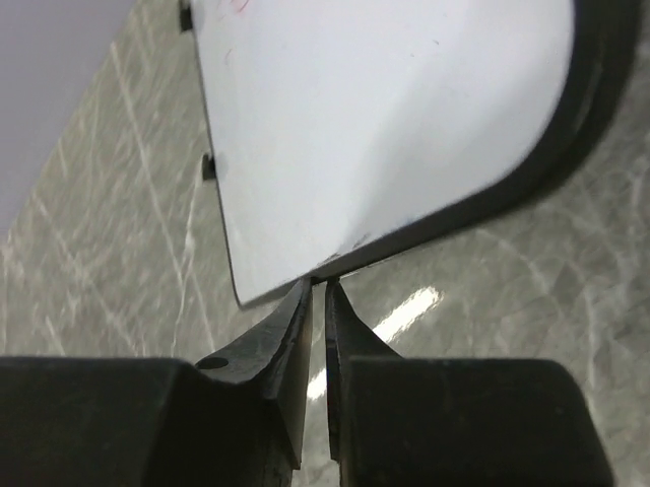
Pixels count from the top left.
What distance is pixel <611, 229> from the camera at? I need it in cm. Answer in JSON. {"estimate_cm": 21.1}
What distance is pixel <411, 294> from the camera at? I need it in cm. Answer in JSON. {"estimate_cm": 26.6}
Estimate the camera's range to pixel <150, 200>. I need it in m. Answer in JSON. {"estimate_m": 0.411}
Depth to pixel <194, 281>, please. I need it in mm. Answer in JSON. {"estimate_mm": 373}
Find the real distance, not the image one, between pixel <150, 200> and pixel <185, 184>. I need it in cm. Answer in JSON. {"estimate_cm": 5.4}
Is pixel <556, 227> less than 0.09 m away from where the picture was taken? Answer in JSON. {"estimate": false}
